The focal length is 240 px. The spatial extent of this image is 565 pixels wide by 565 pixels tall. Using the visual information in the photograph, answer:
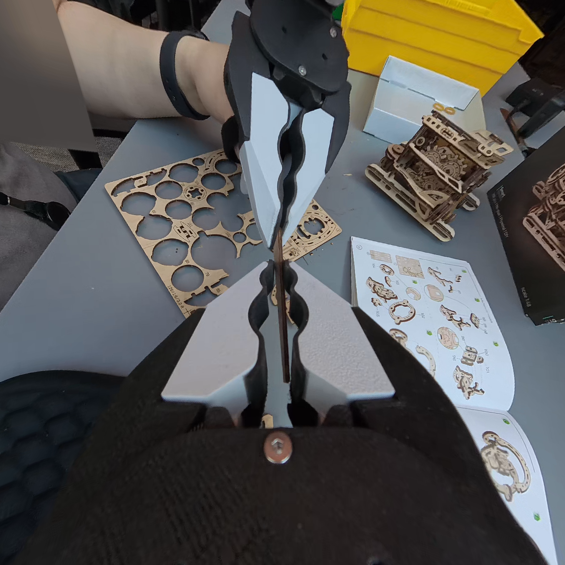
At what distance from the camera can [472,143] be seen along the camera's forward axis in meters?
0.228

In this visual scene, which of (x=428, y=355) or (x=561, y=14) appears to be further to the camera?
(x=561, y=14)

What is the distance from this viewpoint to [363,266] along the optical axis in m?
0.238

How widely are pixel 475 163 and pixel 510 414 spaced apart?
234mm

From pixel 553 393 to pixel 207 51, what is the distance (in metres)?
0.441

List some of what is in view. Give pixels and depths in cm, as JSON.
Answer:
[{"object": "assembled wooden model", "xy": [428, 183], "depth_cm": 26.8}, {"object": "white box", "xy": [418, 101], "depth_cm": 42.1}, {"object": "black box", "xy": [535, 229], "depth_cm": 26.2}, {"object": "punched-out wooden sheet", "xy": [183, 219], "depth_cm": 22.8}, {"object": "open instruction booklet", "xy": [428, 321], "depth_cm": 21.5}, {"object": "yellow bin", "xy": [428, 36], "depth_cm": 37.9}]

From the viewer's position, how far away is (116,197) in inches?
8.83

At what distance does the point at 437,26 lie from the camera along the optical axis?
0.366m

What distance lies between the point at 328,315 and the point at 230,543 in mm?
66

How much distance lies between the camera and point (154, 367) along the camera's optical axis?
7.2 centimetres

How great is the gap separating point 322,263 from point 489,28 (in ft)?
1.550

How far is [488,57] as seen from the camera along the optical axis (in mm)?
390

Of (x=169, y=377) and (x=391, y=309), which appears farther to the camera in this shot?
(x=391, y=309)

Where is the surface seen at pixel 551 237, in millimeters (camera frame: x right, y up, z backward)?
(277, 47, -244)

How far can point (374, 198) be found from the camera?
0.967 feet

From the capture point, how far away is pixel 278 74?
14.9cm

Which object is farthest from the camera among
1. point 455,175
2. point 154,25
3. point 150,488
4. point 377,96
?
point 154,25

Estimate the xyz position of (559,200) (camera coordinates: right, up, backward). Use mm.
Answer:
(286, 85, -244)
